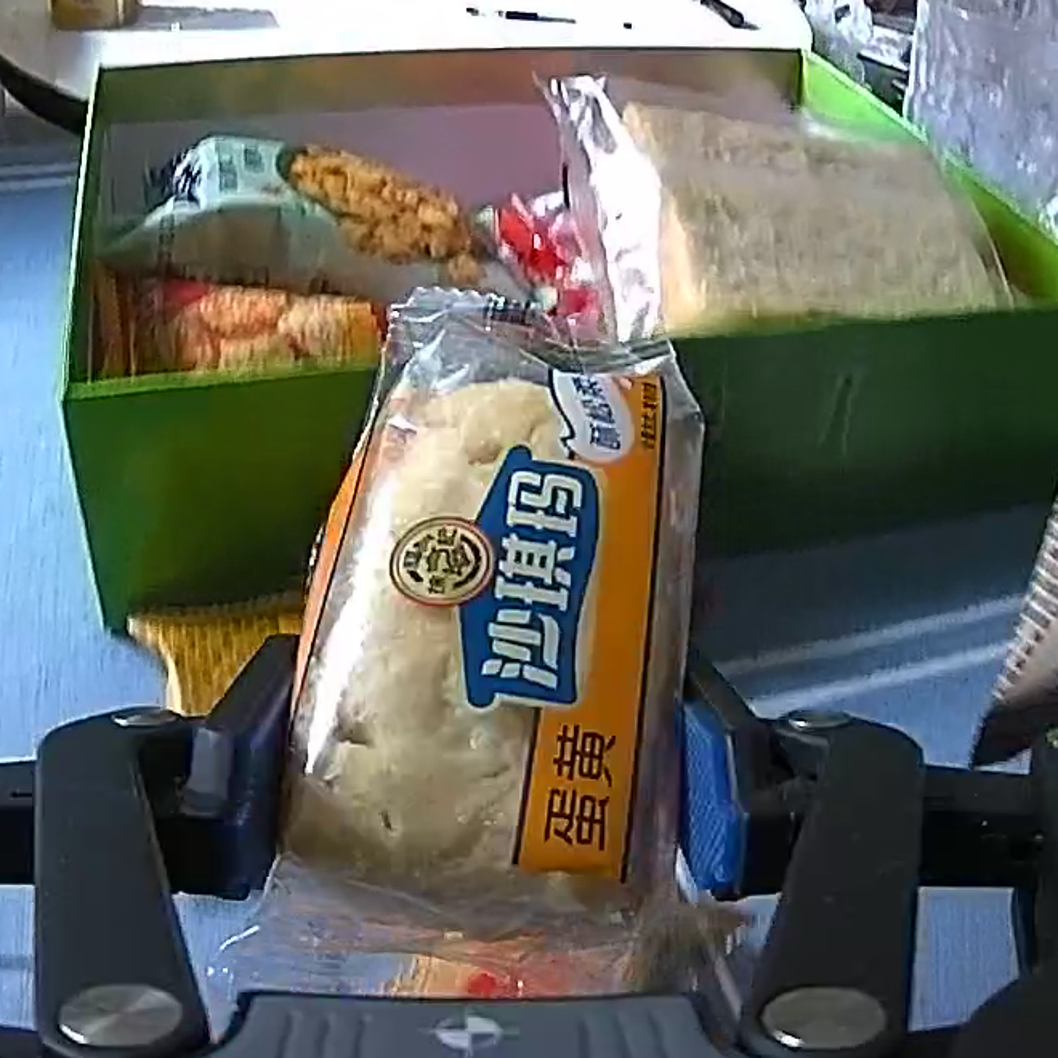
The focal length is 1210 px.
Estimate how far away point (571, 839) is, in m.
0.114
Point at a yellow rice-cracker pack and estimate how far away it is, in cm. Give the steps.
Pixel: (499, 589)
Edges: (303, 630), (672, 713)
Size in the image = √((672 − 303)² + (713 − 630)²) = 378 px
Actual size ≈ 4.0 cm
Depth = focal length × actual size / size in the image = 1210 × 4.0 / 378 = 12.8 cm
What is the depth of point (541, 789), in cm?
11.6
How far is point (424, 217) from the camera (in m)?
0.353
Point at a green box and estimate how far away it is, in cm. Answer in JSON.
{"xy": [837, 430], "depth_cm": 28.8}
